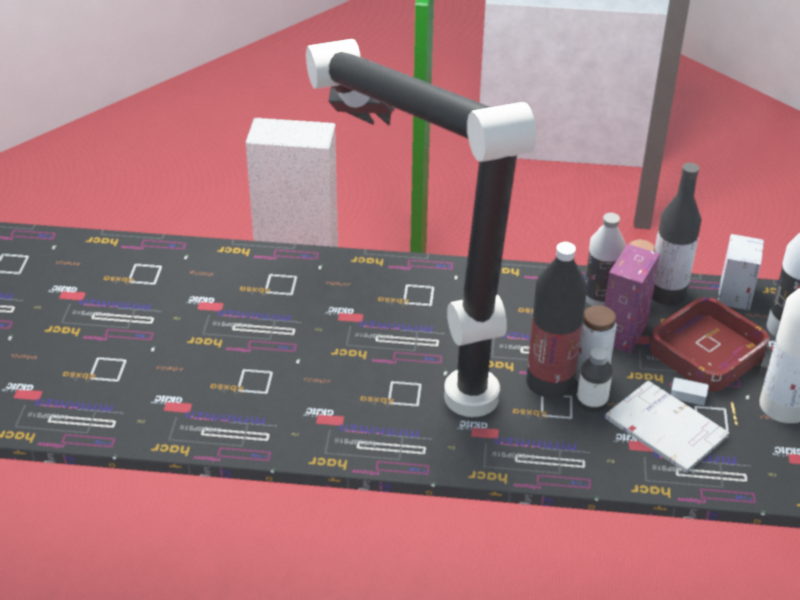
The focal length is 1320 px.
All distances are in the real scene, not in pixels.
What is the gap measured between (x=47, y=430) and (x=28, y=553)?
1100 millimetres

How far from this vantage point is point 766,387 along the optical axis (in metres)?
2.32

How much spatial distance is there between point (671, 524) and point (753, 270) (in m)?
1.07

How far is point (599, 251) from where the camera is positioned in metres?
2.47

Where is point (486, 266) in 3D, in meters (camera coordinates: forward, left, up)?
(2.105, -0.138, 0.054)

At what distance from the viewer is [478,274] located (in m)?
2.12

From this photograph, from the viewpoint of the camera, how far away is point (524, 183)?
4470mm

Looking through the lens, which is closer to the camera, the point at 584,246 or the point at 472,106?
the point at 472,106

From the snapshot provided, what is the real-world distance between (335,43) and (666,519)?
66.32 inches

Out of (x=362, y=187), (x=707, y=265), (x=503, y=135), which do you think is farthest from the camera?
(x=362, y=187)

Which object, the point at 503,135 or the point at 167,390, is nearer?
the point at 503,135

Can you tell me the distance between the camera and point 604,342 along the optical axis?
2311 mm

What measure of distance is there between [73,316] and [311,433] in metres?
0.56

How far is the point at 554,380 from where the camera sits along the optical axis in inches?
92.09

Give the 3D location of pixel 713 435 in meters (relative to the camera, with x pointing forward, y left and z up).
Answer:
(2.290, -0.545, -0.236)

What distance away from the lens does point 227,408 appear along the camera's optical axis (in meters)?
2.34

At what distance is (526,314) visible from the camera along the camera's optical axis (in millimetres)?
2539
